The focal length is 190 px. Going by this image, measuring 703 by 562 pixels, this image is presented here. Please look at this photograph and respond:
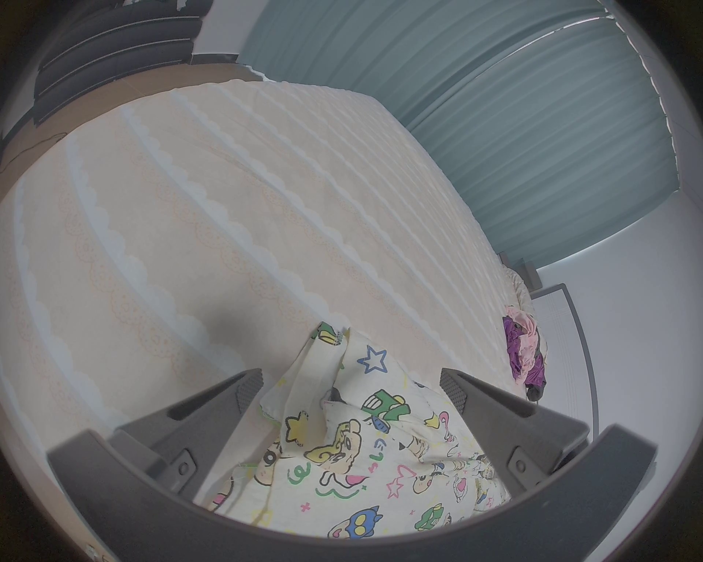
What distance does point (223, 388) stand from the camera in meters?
0.062

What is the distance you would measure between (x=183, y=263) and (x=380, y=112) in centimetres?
99.6

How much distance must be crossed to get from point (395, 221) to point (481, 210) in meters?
1.502

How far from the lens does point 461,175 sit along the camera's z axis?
1181mm

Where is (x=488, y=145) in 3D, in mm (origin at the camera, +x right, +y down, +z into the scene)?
(965, -944, 953)

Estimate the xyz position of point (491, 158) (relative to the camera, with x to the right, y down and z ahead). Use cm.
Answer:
(101.0, -87.8, 100.7)

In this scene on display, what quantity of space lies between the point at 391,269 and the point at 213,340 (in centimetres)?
21.3

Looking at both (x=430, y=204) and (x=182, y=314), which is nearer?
(x=182, y=314)

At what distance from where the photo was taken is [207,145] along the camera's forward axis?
5.62 inches

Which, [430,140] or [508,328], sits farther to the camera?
[430,140]

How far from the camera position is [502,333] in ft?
1.823

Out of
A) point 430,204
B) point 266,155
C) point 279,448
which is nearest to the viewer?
point 279,448

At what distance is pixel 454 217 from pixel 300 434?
2.435 ft

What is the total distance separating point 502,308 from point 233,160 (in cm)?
97.8

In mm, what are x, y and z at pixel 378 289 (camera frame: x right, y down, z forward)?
(33, 10, 219)

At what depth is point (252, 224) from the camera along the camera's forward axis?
15.0cm

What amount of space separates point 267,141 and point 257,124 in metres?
0.041

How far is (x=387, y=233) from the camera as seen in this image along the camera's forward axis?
0.909 ft

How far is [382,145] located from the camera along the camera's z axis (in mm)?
452

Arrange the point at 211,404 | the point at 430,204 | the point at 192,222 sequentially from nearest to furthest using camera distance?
the point at 211,404 < the point at 192,222 < the point at 430,204

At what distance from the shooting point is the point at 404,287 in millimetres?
254

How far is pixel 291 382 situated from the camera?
120mm

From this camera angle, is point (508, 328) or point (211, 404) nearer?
point (211, 404)
